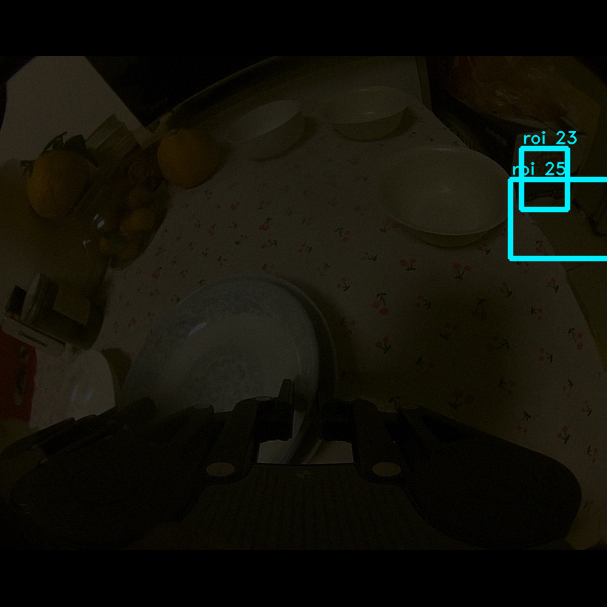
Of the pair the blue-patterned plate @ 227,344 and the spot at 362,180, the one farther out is the spot at 362,180.
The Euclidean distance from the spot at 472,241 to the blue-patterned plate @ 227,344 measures 20.8 cm.
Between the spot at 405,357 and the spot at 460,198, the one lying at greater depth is the spot at 460,198.
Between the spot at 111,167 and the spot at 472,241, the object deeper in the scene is the spot at 111,167.
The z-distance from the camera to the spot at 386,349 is 18.9 cm.
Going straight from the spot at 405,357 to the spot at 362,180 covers 18.6 cm.
